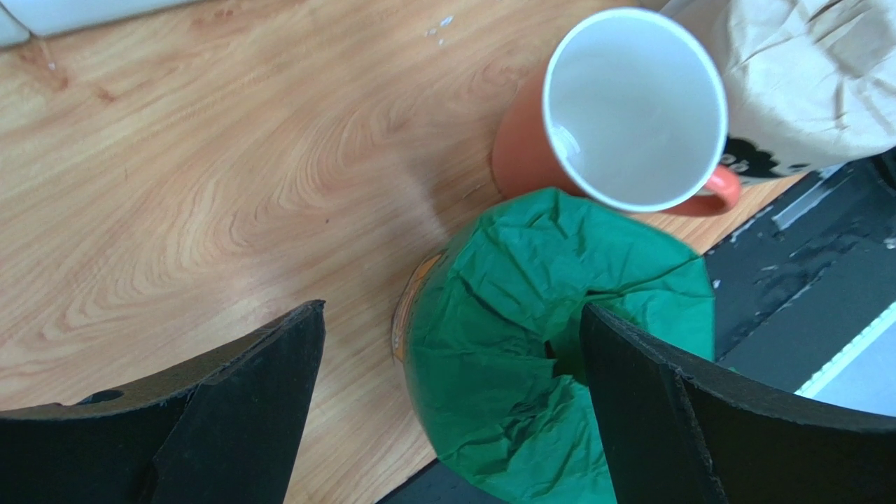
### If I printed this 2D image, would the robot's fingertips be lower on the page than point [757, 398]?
no

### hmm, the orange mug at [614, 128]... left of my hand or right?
right

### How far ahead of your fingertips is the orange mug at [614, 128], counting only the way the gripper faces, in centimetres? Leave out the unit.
13.0

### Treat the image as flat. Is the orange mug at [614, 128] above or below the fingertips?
above

